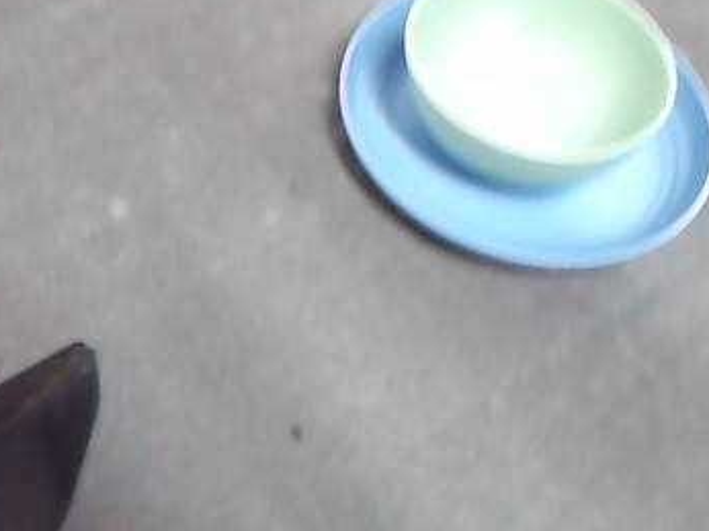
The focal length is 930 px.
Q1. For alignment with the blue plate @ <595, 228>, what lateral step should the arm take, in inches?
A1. 2.8 in right

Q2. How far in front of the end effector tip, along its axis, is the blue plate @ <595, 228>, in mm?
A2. 308 mm

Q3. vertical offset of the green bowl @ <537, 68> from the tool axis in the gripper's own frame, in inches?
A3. 3.0 in down

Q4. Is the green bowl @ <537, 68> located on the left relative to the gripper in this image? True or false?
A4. False

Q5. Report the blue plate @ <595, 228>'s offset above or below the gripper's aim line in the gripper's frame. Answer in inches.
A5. 5.1 in down

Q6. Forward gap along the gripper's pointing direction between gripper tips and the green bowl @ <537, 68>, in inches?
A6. 16.1 in

